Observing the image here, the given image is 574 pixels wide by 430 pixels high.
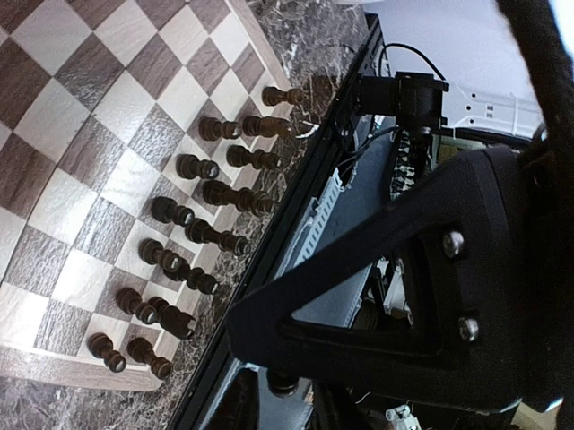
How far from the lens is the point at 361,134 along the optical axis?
49.7cm

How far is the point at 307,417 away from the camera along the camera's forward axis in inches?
24.96

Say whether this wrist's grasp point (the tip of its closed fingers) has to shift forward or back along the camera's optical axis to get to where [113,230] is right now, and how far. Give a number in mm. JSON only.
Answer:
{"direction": "forward", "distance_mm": 61}

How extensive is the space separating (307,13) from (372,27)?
0.857ft

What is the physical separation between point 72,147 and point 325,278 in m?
0.131

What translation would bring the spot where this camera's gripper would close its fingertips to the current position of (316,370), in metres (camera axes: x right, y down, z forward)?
(0.007, -0.015, -0.021)

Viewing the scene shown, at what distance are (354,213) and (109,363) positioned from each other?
1.614ft

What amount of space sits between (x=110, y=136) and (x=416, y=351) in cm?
16.0

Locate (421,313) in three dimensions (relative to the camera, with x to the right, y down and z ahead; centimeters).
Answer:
(3.6, 2.5, 7.1)

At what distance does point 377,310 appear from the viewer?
39.54 inches

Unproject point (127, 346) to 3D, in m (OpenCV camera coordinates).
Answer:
(-0.099, 0.085, 0.173)

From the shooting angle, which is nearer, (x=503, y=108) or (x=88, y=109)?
(x=88, y=109)

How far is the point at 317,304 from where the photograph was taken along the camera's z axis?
0.497 m

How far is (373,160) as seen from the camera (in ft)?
1.960

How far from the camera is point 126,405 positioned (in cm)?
20.3

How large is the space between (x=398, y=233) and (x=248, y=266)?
0.861 feet

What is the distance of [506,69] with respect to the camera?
472 mm

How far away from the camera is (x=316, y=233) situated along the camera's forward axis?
0.434m

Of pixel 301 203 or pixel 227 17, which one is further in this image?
pixel 301 203

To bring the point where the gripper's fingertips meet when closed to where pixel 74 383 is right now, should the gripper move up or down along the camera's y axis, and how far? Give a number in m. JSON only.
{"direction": "down", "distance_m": 0.048}

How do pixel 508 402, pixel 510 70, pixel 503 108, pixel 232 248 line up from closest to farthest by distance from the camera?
1. pixel 508 402
2. pixel 232 248
3. pixel 503 108
4. pixel 510 70

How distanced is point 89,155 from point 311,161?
0.289m

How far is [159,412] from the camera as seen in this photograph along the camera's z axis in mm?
237

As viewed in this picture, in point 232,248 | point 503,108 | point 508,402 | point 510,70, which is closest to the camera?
point 508,402

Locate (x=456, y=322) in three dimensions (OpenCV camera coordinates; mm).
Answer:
(41, 25, 60)

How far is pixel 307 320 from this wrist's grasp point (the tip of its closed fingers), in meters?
0.407

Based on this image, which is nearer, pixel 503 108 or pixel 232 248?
pixel 232 248
